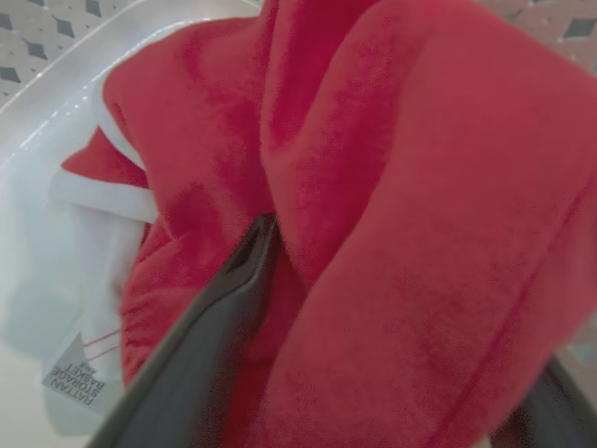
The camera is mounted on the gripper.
pixel (13, 62) depth from viewpoint - 12.1 cm
nearer of pixel (125, 50) and pixel (28, 29) - Pixel (28, 29)
lens-to-pixel (42, 272) distance - 16.4 cm
pixel (55, 17) vs pixel (36, 294) nearer - Pixel (55, 17)
